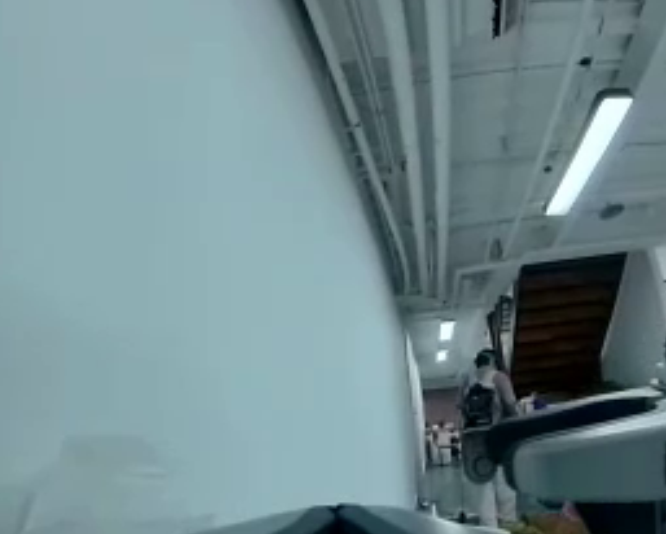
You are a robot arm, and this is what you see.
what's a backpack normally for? Carrying belongings on your back.
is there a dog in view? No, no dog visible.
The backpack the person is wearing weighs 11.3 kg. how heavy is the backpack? 11.3 kg
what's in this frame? A large pale surface fills the left side, with an indoor space on the right showing ceiling pipes, lights, a person wearing a backpack and part of a robot arm.
Depth to the point at (94, 491), please. Give it in cm. 23 centimeters
At what distance from the camera does pixel (426, 174) appear, in cm? 237 centimeters
What's the spatial distance between pixel (169, 439) and pixel (529, 322), in cm? 470 centimeters
